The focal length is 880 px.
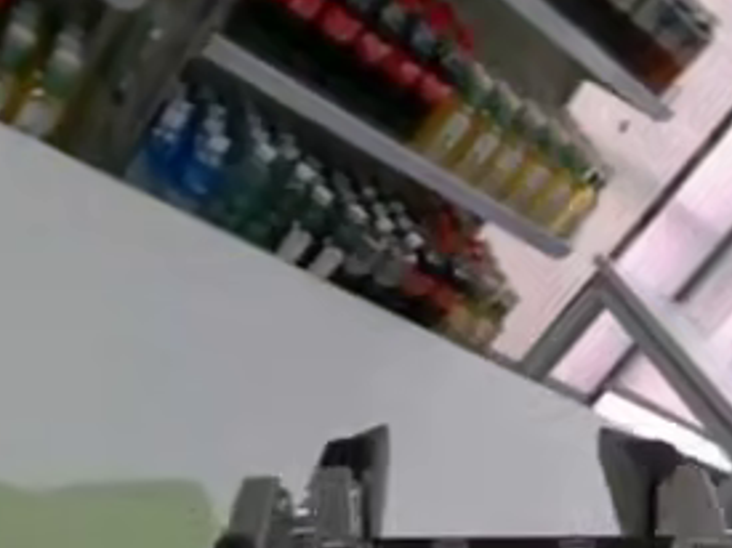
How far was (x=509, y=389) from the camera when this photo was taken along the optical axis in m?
0.772

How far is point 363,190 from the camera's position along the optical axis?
1783 mm

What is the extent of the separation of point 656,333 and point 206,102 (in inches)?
35.72

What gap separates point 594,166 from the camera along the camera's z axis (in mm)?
1771

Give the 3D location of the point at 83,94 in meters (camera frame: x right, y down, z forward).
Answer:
(-0.436, -0.281, 1.402)

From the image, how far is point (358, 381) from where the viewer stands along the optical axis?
0.598 meters

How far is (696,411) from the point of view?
4.650 ft

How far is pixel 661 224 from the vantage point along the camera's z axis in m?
2.782

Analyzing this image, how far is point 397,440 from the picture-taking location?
570 mm

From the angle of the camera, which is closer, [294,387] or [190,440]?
[190,440]

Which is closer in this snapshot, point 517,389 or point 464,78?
point 517,389

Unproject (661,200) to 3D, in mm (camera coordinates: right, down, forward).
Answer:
(599, -148, 1726)

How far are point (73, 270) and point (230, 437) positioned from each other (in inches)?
5.08

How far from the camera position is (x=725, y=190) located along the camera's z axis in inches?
107.85

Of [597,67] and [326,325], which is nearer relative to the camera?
[326,325]

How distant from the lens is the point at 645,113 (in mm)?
1776

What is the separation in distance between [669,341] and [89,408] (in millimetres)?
1258

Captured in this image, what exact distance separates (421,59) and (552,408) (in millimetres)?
898

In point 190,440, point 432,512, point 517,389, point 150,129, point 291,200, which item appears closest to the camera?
point 190,440

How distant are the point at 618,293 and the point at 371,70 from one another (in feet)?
2.019

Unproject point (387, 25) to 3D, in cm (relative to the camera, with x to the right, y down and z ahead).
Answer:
(3.9, -42.7, 149.5)

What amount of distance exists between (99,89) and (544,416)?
0.936m

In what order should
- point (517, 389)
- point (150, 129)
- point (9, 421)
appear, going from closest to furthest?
point (9, 421)
point (517, 389)
point (150, 129)
